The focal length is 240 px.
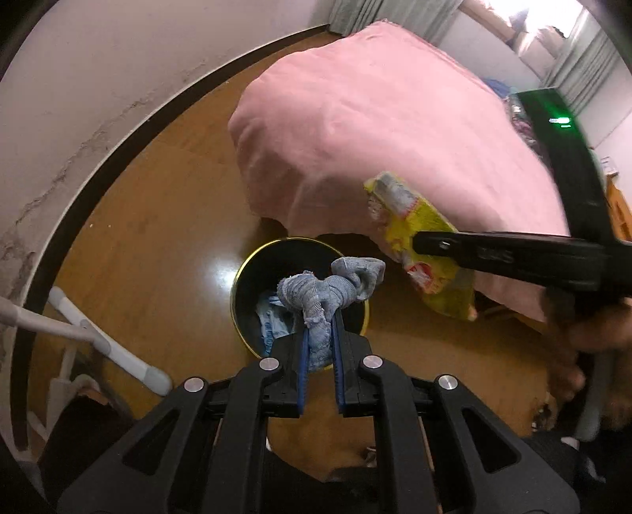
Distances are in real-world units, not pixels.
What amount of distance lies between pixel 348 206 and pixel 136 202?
667 millimetres

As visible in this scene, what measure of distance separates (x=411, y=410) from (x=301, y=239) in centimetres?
40.1

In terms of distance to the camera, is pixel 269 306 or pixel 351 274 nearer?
pixel 351 274

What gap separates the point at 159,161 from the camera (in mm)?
677

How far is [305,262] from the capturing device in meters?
0.510

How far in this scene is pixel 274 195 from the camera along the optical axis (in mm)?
433

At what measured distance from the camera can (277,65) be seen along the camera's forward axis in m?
0.373

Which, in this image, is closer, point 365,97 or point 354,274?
point 354,274

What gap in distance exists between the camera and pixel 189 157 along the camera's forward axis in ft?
2.338

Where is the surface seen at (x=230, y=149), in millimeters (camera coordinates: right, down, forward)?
(-307, -383, 766)

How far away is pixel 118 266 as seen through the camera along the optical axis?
52.1 cm

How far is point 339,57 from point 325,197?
43.2 centimetres

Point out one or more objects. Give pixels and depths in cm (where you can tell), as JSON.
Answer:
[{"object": "white metal frame leg", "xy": [98, 340]}, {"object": "pink cover", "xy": [387, 126], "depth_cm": 37.8}, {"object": "dark skirting", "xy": [125, 163], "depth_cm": 61.4}, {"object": "knotted grey-blue rag", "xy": [328, 290], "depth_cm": 11.6}, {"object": "carton", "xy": [431, 221]}]

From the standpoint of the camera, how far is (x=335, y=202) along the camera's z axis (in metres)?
0.384

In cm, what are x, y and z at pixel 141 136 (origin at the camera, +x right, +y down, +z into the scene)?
(-64.0, -44.2, 63.2)

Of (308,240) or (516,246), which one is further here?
(308,240)

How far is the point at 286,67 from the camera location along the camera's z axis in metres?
0.377

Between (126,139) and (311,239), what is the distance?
29.70 inches
